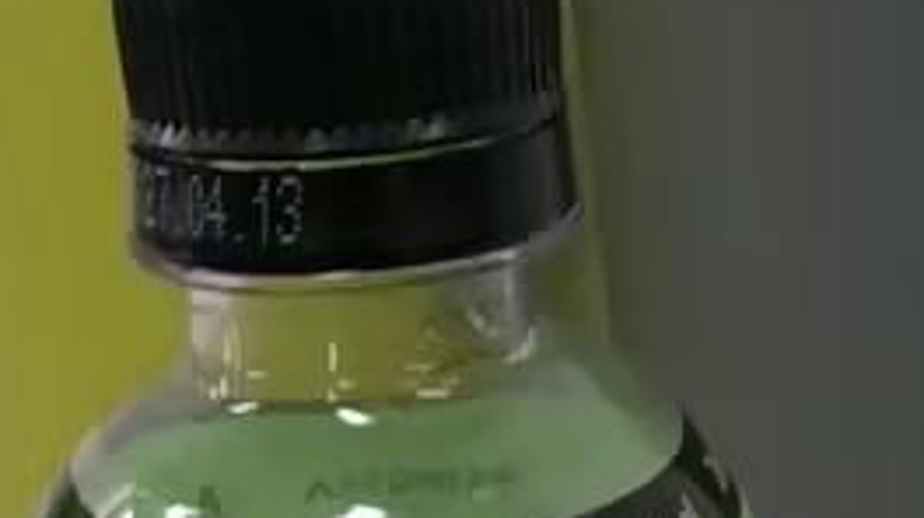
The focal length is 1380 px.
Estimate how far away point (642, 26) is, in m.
0.25
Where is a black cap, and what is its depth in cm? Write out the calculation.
Pixel: (411, 78)
Edge pixels: (132, 104), (558, 66)
Span in pixels = √((558 - 132)² + (104 - 66)²) = 428 px
Real span ≈ 2.8 cm
Distance = focal length × real span / span in pixels = 1380 × 2.8 / 428 = 9.0 cm
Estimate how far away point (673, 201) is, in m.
0.26
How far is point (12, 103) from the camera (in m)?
0.29
